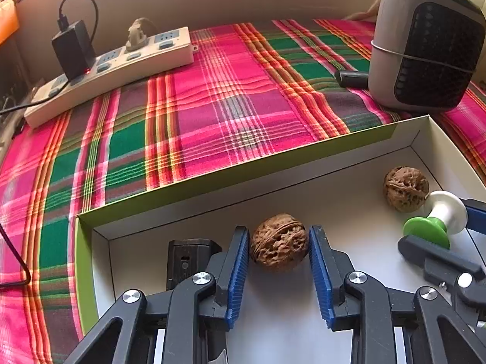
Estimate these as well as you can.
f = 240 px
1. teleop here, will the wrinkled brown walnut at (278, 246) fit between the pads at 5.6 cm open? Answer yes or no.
Yes.
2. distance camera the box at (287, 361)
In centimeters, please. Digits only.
9.1
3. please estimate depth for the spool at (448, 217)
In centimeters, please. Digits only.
11.2
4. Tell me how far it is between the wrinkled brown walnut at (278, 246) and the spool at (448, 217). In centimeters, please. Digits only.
10.0
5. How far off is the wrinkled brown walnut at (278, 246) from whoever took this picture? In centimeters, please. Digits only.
10.5
